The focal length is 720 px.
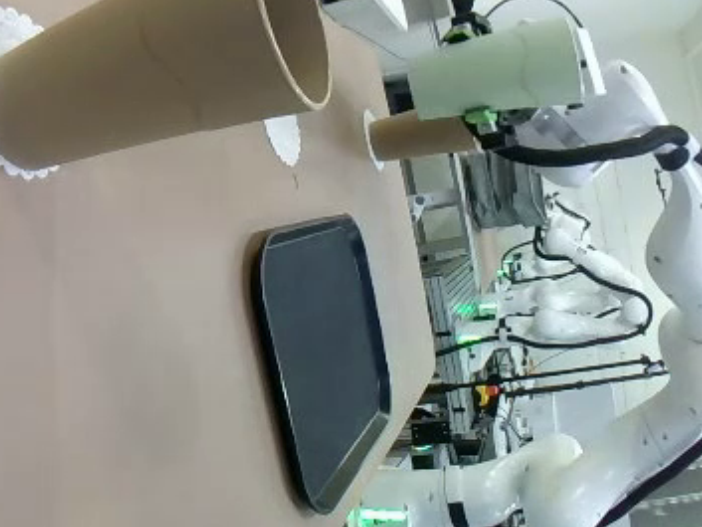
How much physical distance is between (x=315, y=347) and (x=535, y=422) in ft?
7.957

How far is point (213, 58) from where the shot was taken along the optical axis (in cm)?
27.9

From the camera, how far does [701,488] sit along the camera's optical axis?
4660 millimetres

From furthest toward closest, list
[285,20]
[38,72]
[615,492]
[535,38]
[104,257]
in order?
[615,492]
[535,38]
[104,257]
[285,20]
[38,72]

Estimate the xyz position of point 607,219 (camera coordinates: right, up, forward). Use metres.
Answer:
(1.344, 0.251, 3.635)

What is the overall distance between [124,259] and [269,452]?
224 mm

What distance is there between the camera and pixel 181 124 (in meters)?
0.314

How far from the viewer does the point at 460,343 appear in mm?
2768

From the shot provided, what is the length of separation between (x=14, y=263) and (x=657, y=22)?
4.436 m

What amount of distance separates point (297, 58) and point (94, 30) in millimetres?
97

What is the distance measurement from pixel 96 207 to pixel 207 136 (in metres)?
0.175

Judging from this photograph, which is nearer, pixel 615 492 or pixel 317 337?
pixel 317 337

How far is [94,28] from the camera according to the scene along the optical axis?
0.295 m

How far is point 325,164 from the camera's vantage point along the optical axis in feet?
2.786

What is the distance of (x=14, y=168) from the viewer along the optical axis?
340mm

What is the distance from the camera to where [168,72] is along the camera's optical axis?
0.939ft

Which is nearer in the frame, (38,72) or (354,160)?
(38,72)

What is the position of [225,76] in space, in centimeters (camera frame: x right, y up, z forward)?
(-5.0, 7.7, 28.4)

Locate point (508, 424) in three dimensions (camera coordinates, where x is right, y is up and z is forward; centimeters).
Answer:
(65.3, -65.3, 287.8)

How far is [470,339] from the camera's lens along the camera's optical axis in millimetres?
2787

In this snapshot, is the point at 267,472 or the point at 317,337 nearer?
the point at 267,472

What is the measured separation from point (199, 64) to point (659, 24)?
14.466 feet

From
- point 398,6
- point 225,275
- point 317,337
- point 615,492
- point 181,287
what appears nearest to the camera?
point 181,287
